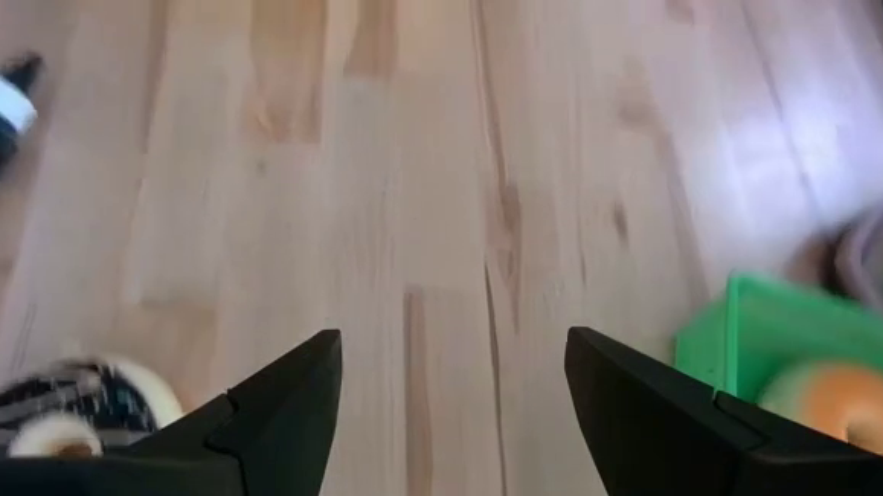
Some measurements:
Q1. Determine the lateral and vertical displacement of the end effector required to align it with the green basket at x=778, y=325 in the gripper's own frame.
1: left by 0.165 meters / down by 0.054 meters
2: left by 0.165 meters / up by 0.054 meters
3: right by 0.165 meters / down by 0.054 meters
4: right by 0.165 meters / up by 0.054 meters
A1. 3

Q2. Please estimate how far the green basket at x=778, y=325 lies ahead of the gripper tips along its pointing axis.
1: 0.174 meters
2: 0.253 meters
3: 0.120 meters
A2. 3

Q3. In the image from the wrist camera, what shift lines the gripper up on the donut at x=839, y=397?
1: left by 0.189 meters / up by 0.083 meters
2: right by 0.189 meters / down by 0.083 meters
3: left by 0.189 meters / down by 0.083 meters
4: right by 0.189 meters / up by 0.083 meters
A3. 2

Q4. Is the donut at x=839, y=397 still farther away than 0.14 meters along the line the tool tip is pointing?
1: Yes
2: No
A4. 2

